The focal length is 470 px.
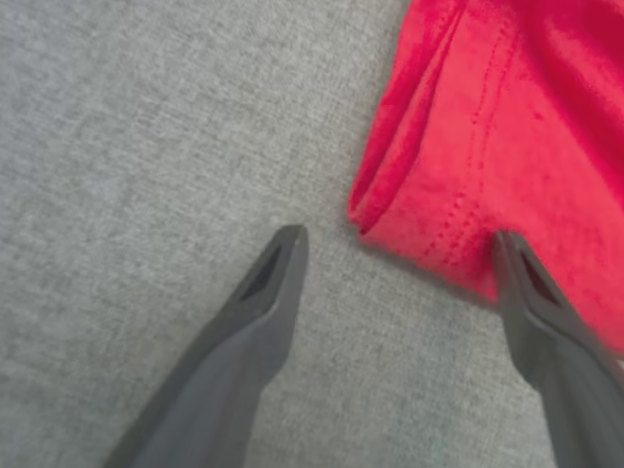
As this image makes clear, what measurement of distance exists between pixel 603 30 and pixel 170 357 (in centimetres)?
13.7

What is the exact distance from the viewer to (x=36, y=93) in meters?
0.10

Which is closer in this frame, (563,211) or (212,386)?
(212,386)

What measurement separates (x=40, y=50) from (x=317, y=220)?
0.07 m

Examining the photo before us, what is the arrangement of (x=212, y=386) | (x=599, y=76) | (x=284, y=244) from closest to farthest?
(x=212, y=386)
(x=284, y=244)
(x=599, y=76)

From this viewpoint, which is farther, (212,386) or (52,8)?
(52,8)

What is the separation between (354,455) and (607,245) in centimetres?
8.4

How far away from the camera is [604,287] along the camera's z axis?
0.11 m

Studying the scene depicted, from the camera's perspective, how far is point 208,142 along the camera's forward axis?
105mm

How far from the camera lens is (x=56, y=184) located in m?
0.10

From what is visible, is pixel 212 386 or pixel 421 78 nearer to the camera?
pixel 212 386

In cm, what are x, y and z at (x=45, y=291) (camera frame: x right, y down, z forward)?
(-5.1, 1.1, 9.6)

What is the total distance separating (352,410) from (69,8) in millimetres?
108

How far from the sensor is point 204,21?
0.360 ft

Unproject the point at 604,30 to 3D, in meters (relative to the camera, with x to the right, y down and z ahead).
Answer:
(0.081, -0.057, 0.114)

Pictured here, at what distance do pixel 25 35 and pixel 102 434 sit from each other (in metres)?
0.08

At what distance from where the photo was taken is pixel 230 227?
4.05 inches

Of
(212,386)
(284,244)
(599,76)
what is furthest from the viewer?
(599,76)

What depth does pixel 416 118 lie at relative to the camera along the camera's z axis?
4.31 inches

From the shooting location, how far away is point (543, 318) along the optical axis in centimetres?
7.4

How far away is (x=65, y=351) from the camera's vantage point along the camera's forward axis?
0.10 meters

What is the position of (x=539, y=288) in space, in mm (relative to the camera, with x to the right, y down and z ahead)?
(43, 11, 83)
